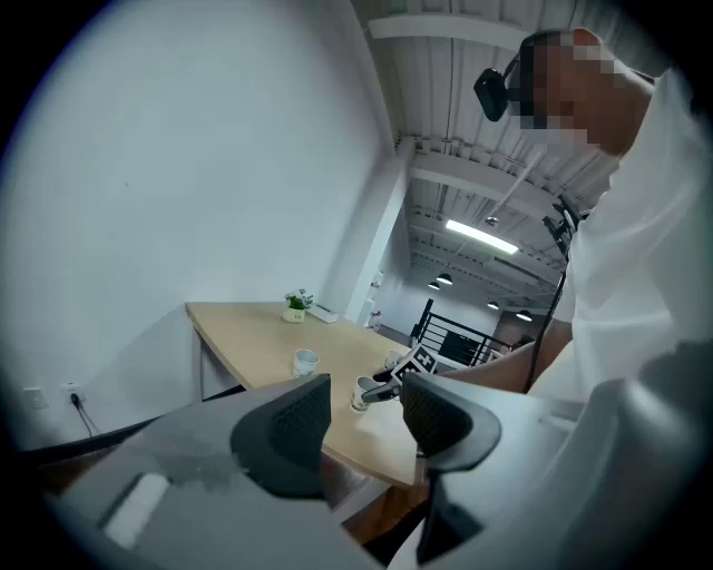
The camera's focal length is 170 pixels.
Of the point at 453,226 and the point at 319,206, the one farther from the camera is the point at 453,226.
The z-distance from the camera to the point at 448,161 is 5.2 feet.
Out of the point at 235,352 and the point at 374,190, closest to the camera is the point at 235,352.
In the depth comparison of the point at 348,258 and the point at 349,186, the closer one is the point at 349,186.
